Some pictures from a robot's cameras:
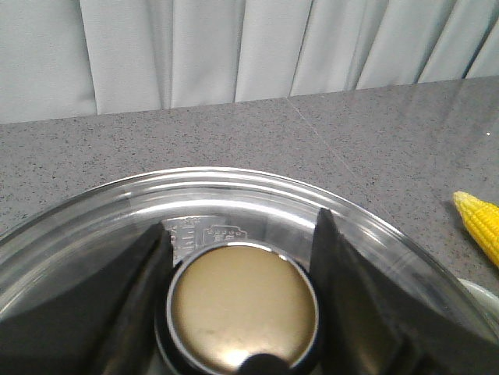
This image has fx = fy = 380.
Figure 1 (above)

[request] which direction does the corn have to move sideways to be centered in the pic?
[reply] left
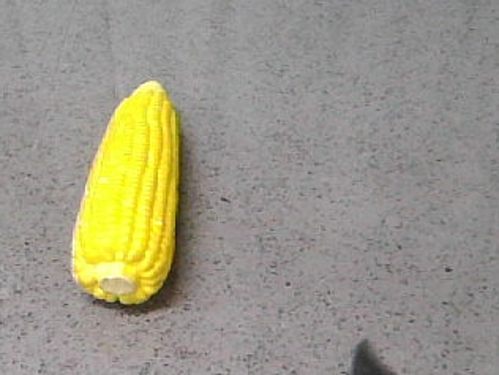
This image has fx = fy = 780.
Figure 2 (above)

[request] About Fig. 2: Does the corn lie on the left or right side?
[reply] left
